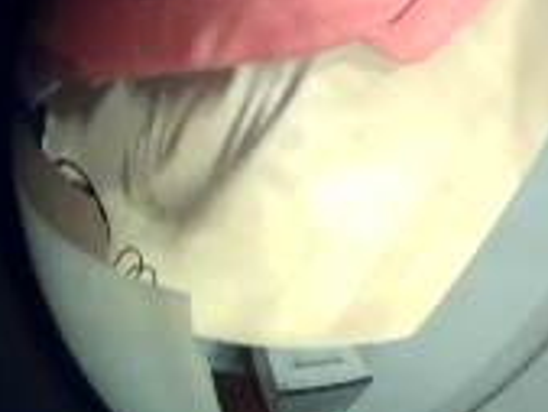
**Question:** How far into the scene is the spot at pixel x=397, y=89, counting from the camera? In cm, please. A rough figure will do. Digits only.
**Answer:** 15

**Question:** Can you tell if the spot at pixel x=426, y=306 is closer to the camera than the spot at pixel x=299, y=283?
**Answer:** no

**Question:** Depth of the spot at pixel x=290, y=287 from the viewer? In cm, please. A rough figure will do. Digits only.
**Answer:** 25

**Question:** From where the camera sits, does the spot at pixel x=478, y=329 lie nearer than the spot at pixel x=312, y=231?
**Answer:** no

**Question:** Distance from the spot at pixel x=312, y=231 to the spot at pixel x=290, y=287? In cm, please. A rough figure will do. Digits only.
**Answer:** 7

**Question:** What's the distance to the spot at pixel x=504, y=228 from the camera position? In cm, please. A rough figure will do. Digits only.
**Answer:** 54

